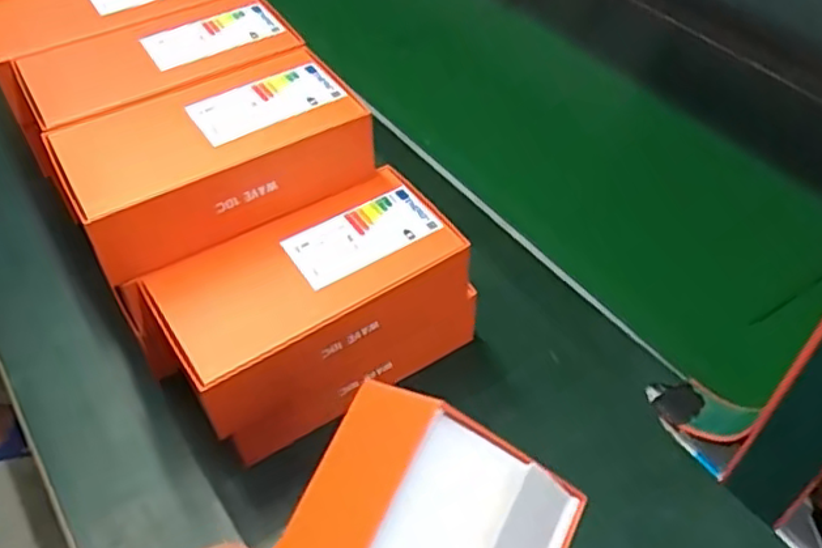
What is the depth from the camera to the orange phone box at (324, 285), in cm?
48.5
